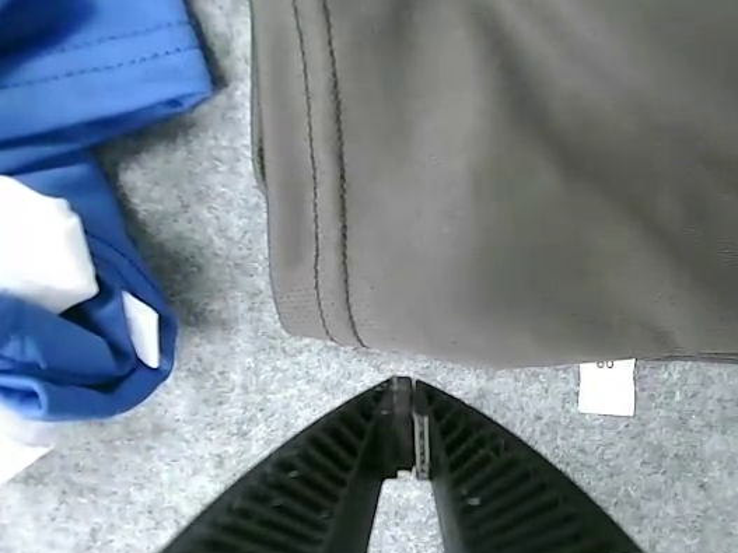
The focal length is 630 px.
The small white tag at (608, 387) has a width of 1.6 cm.
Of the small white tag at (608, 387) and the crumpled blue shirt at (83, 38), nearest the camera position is the crumpled blue shirt.
